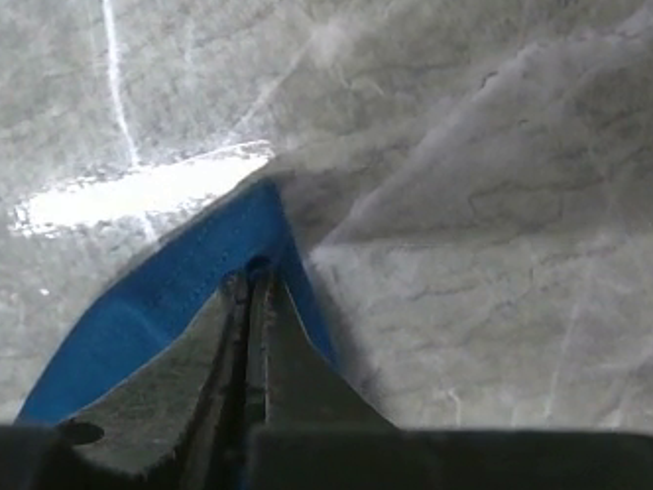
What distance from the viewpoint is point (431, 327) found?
0.168m

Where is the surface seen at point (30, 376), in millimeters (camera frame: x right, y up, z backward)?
(-75, -33, -194)

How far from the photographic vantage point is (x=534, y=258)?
0.511ft

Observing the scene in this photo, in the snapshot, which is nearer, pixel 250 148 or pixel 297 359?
pixel 297 359

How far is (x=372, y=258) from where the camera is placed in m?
0.161

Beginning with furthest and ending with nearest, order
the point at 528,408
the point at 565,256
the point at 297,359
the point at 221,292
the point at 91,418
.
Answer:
1. the point at 528,408
2. the point at 565,256
3. the point at 221,292
4. the point at 297,359
5. the point at 91,418

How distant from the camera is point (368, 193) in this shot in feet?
0.502

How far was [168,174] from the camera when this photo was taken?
0.515 ft

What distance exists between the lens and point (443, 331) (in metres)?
0.168

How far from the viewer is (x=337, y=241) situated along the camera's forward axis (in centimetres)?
16.0

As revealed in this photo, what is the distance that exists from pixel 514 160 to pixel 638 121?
22 mm

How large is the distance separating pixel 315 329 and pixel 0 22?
90mm

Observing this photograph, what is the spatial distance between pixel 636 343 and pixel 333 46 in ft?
0.286

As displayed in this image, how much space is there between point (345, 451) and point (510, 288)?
0.131 meters

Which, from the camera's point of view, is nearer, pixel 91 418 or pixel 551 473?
pixel 551 473

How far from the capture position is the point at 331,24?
0.136m

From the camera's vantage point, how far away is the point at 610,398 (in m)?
0.171

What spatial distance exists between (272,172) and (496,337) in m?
0.059

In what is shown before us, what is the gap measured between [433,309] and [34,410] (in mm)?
106

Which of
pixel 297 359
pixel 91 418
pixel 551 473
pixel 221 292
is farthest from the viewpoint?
pixel 221 292

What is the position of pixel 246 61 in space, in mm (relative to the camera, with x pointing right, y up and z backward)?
(-15, 34, -142)

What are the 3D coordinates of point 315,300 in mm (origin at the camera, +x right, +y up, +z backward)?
(-2, -12, -168)

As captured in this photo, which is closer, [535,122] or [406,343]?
[535,122]
